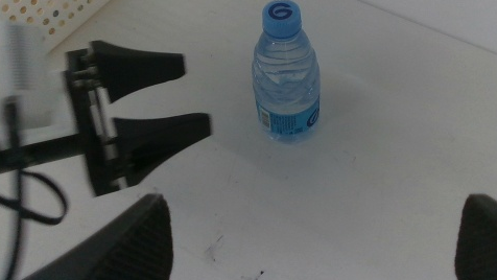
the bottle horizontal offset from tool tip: left 1.1 cm
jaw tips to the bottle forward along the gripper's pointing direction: 29.0 cm
